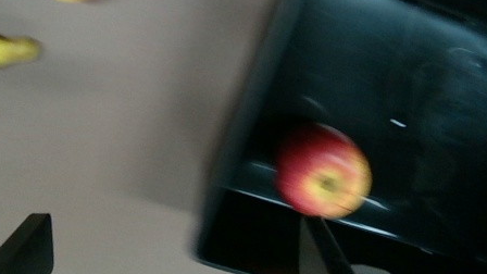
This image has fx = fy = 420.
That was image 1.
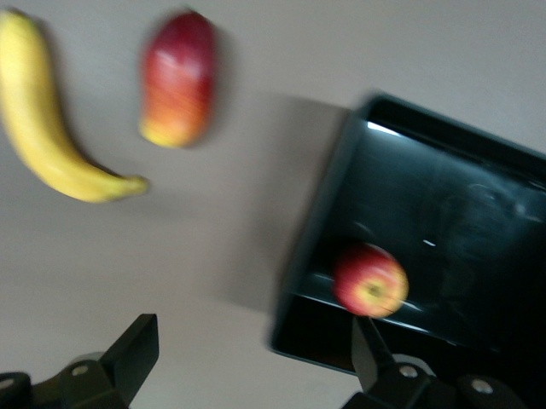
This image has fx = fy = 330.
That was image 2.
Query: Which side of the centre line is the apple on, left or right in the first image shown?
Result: Right
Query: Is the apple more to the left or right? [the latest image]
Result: Right
